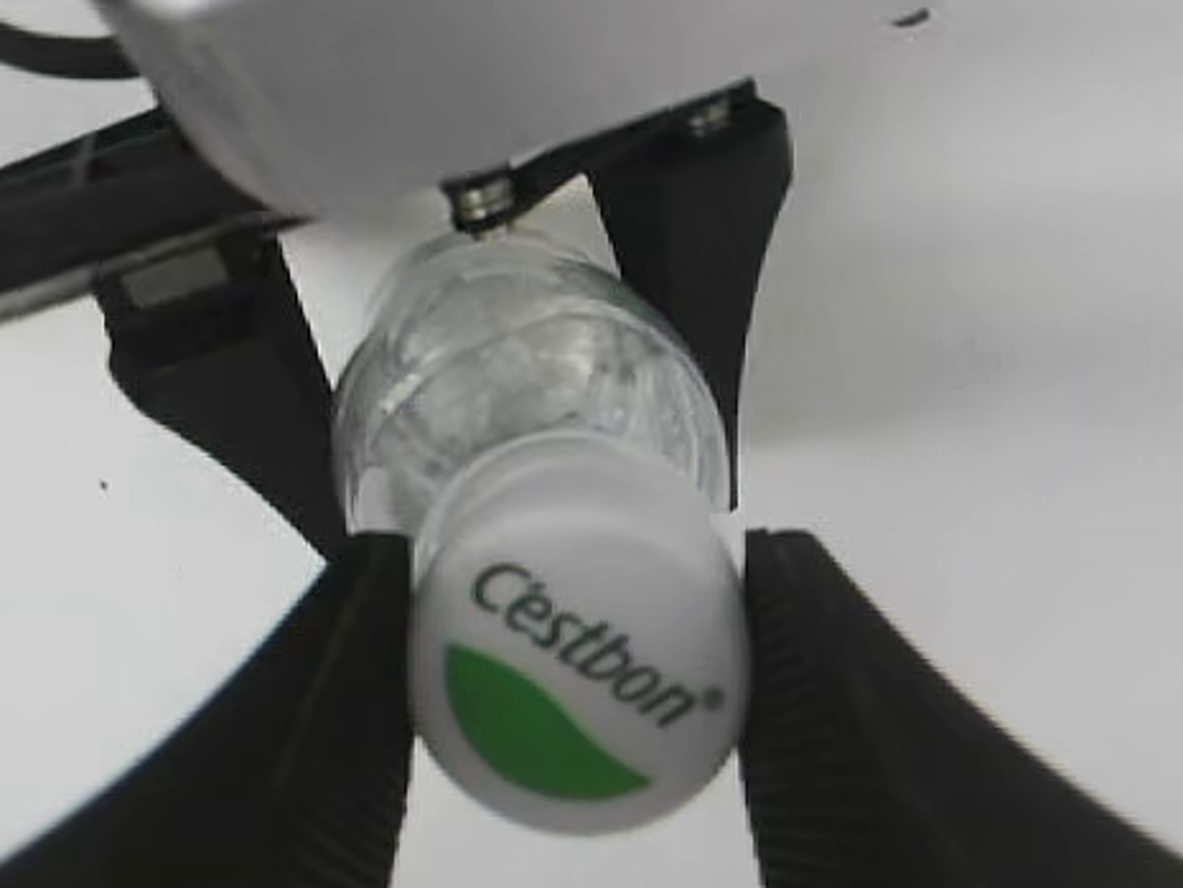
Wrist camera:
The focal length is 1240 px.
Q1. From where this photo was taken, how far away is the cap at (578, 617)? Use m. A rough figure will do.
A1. approx. 0.11 m

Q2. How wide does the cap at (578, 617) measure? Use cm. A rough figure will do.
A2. approx. 3 cm

